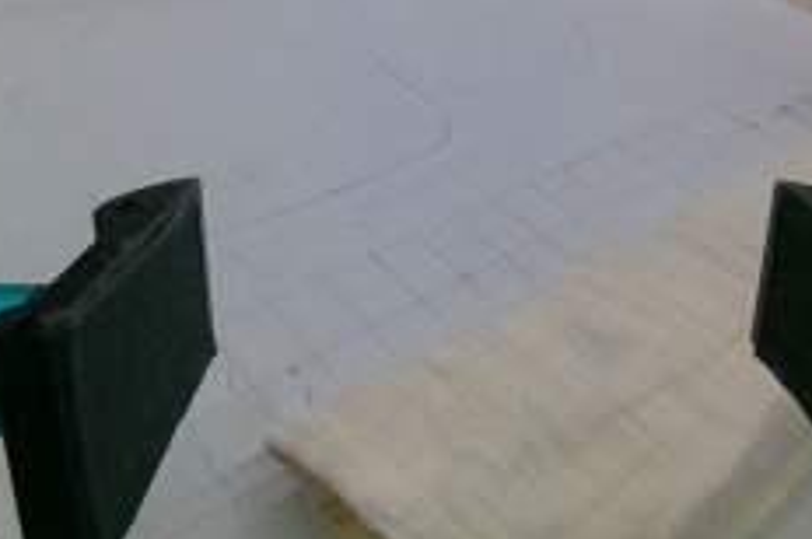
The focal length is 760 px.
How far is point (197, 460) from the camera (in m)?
0.180
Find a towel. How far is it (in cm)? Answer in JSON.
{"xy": [551, 467], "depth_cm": 16.3}
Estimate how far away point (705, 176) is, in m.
0.321
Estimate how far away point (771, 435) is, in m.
0.186
